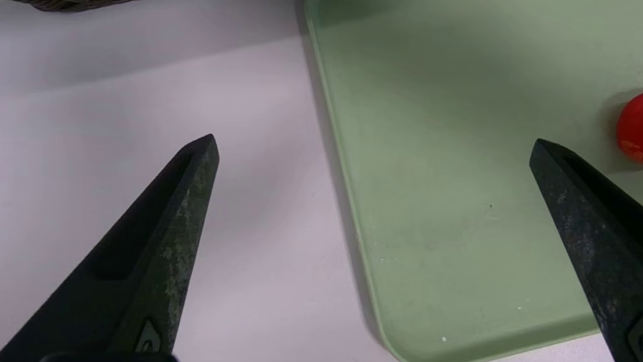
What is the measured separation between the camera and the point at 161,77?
0.280m

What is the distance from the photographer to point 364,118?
0.892 ft

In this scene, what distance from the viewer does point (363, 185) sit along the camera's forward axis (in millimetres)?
268

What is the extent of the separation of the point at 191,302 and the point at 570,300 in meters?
0.236

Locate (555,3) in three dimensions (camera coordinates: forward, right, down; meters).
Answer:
(0.274, 0.159, -0.121)

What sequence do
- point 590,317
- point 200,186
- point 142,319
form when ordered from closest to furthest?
point 142,319 → point 200,186 → point 590,317

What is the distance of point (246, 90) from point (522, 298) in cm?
22.0

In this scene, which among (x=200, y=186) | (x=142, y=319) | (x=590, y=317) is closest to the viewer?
(x=142, y=319)

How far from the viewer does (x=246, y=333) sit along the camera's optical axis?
26.5 cm

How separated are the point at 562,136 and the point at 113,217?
29.4cm

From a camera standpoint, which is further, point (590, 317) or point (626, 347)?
point (590, 317)

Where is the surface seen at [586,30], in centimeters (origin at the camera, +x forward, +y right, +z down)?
(27.1, 18.0, -10.2)

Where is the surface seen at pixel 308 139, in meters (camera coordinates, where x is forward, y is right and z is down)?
(0.273, -0.008, -0.027)

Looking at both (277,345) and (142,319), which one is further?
(277,345)

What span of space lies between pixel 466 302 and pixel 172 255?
218mm

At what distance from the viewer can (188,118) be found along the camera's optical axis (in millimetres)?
277

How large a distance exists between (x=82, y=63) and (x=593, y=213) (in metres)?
0.304

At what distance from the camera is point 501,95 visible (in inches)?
10.62

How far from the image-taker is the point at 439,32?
0.901 ft

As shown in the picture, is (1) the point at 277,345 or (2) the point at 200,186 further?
(1) the point at 277,345

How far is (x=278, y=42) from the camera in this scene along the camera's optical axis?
0.279m

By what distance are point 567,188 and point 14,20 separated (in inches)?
13.53

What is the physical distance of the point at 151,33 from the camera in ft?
0.927
